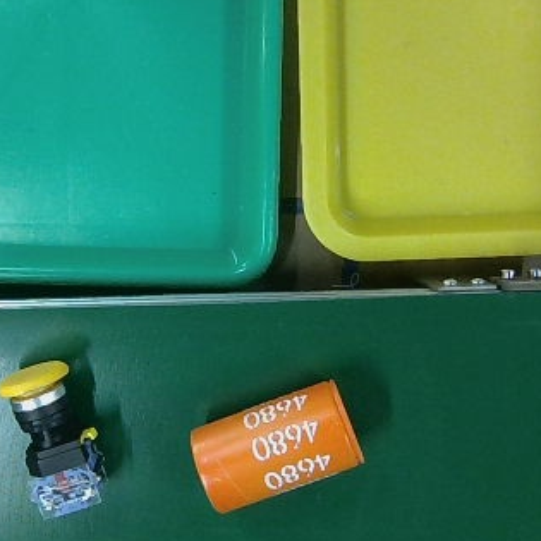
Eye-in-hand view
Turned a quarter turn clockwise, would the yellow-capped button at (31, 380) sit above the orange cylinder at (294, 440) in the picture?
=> Yes
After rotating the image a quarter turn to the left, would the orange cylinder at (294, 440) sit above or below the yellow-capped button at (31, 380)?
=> Above
